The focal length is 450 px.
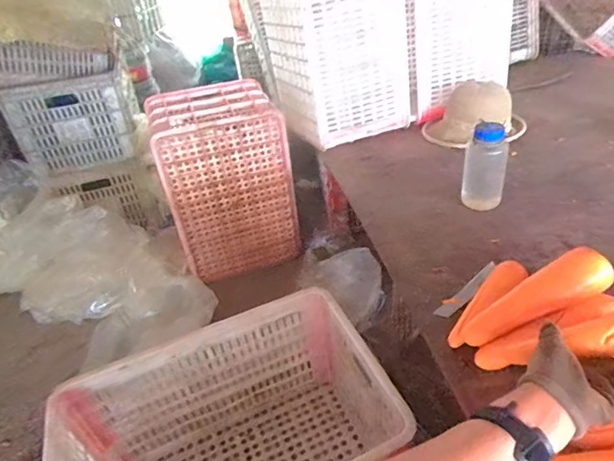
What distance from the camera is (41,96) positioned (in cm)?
128.7

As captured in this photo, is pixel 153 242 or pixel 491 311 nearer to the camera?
pixel 491 311

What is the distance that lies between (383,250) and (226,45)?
1.934 m

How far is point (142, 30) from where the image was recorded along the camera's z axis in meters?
1.717

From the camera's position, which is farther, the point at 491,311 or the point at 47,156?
the point at 47,156

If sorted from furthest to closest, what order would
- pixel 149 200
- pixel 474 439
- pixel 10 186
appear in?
pixel 149 200 → pixel 10 186 → pixel 474 439

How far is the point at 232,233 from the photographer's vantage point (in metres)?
1.301

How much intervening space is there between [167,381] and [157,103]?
2.446 ft

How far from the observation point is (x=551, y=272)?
615 millimetres

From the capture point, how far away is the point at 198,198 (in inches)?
47.53

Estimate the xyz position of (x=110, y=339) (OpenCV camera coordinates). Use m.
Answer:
(-0.539, 0.299, 1.251)

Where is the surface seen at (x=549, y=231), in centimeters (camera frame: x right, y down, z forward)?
(45.4, 0.1, 81.9)

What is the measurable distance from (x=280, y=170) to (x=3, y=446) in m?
0.911

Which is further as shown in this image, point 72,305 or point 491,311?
point 72,305

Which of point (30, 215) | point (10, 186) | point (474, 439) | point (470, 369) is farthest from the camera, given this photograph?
point (10, 186)

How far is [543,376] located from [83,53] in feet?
4.844

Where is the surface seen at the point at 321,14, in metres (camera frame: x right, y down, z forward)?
(0.037, -0.529, 1.101)

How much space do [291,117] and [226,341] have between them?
845mm

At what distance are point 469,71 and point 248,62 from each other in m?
0.956

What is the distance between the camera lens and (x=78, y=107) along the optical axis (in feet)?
4.630

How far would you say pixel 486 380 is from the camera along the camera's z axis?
1.949ft

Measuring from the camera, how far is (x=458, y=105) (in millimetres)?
1214

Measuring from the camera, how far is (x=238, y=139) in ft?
3.793
